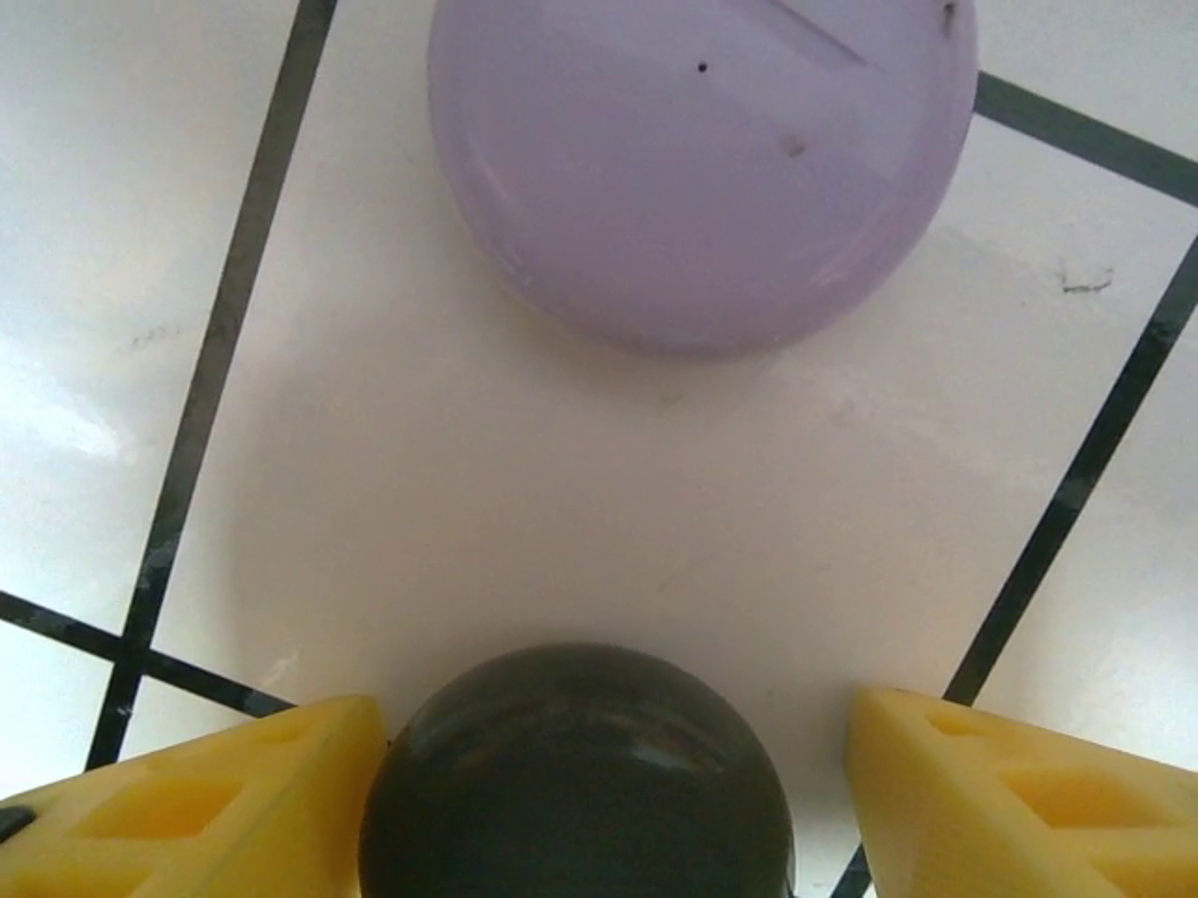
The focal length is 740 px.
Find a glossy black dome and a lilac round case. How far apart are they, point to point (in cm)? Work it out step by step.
Glossy black dome: pixel (571, 749), depth ≈ 7.5 cm
Lilac round case: pixel (693, 169), depth ≈ 6.3 cm
Gap in the image plane ≈ 5.6 cm
Depth gap = 7.5 − 6.3 = 1.2 cm
Straight-line distance = √(gap in the image plane² + depth gap²) = √(5.6² + 1.2²) = 5.7 cm
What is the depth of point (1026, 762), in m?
0.070
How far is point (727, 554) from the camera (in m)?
0.089
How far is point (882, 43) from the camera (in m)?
0.061
